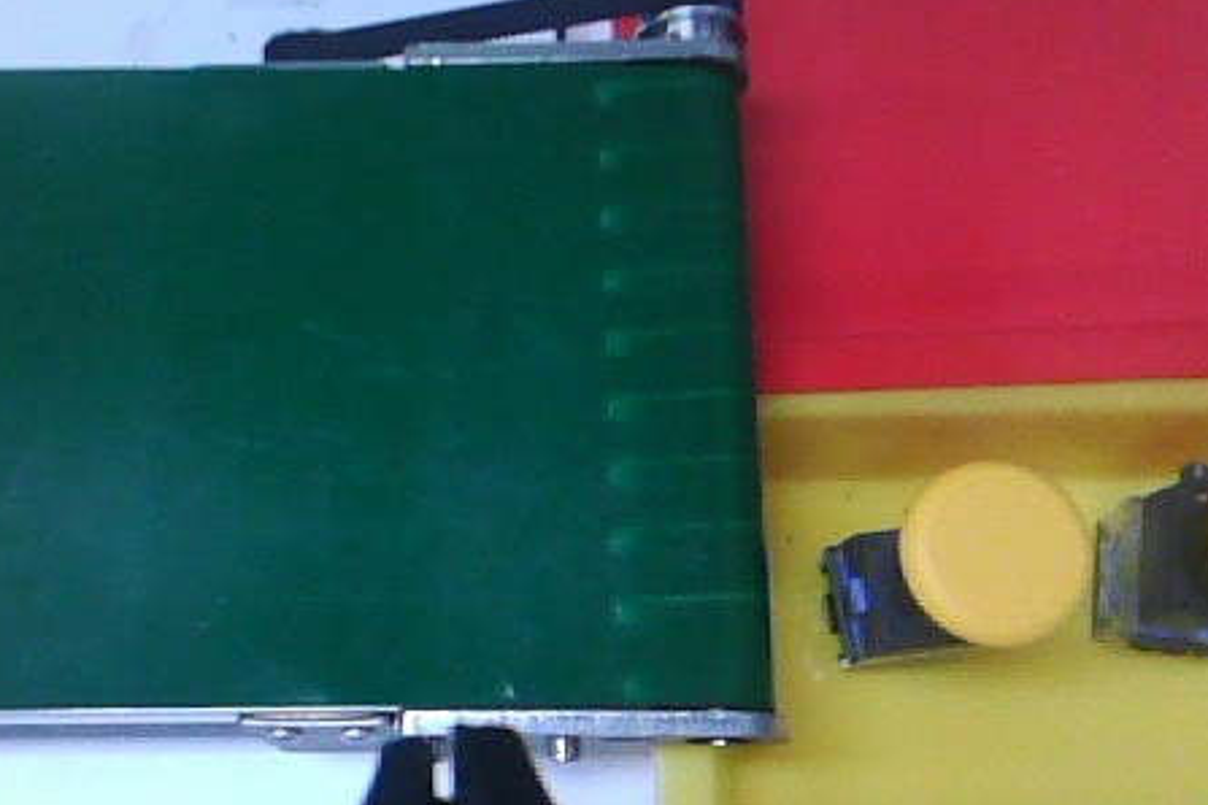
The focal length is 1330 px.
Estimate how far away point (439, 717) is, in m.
0.27
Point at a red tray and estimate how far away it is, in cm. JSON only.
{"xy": [1028, 117], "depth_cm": 38.1}
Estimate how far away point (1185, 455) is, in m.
0.34
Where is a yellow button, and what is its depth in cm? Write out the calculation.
Position in the image: (993, 541)
Endpoints: (928, 486), (1062, 620)
Span in the image = √((1062 - 928)² + (620 - 486)²) = 190 px
Real span ≈ 3.6 cm
Distance = focal length × real span / span in the image = 1330 × 3.6 / 190 = 25.2 cm
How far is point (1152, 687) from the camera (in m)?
0.34
